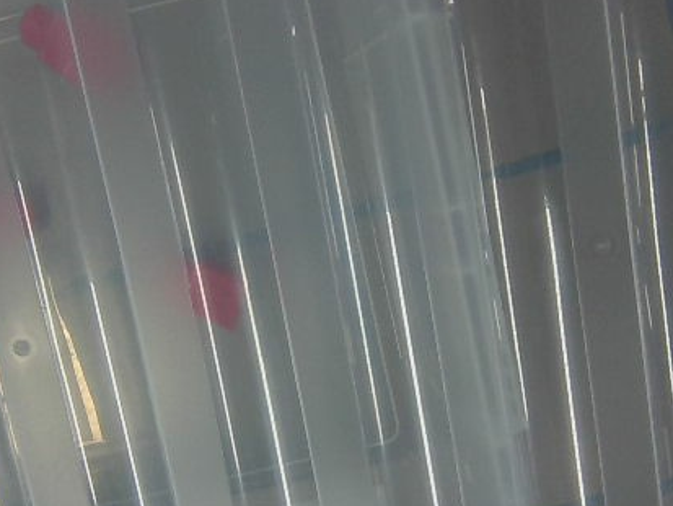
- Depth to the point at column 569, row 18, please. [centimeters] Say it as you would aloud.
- Forty-eight centimetres.
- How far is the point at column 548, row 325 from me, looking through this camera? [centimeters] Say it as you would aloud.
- Fifty centimetres.
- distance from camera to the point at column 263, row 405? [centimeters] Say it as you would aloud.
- Fifty centimetres.
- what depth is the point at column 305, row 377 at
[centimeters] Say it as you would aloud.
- Fifty centimetres.
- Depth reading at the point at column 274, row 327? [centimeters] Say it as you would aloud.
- Forty-nine centimetres.
